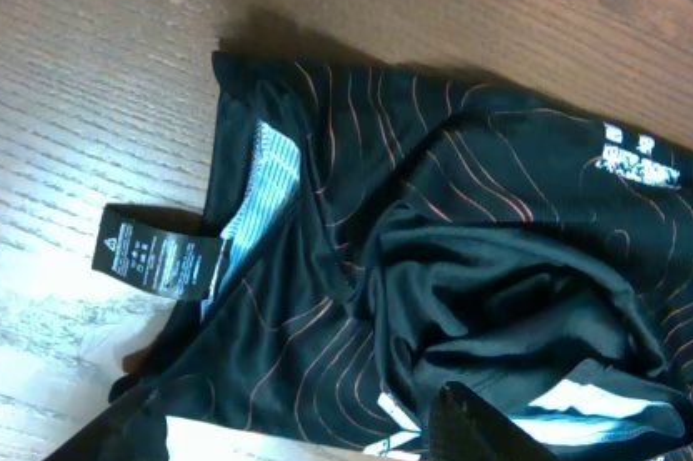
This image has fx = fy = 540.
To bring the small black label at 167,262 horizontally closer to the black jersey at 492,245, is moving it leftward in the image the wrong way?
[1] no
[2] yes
[2]

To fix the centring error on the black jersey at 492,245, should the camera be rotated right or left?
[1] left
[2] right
[2]

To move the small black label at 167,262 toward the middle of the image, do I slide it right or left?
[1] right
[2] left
[1]

